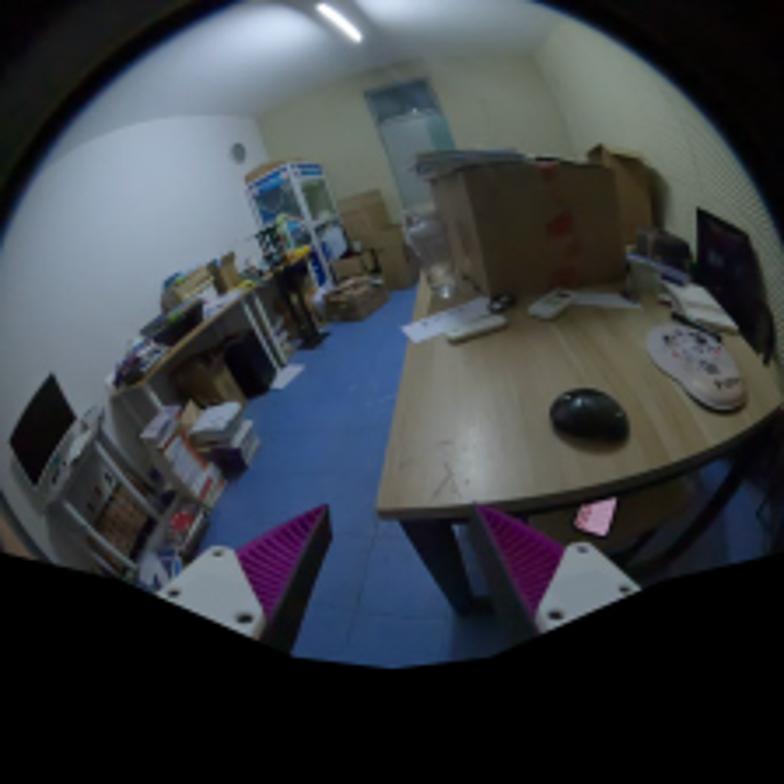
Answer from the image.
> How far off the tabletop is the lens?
The camera is at 27.4 cm.
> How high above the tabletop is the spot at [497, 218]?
Its height is 18.7 cm.
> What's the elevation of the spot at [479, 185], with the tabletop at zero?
Its height is 26.8 cm.
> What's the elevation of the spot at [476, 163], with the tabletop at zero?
It's 31.8 cm up.
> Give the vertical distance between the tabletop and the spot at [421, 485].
It's 0.0 cm up.
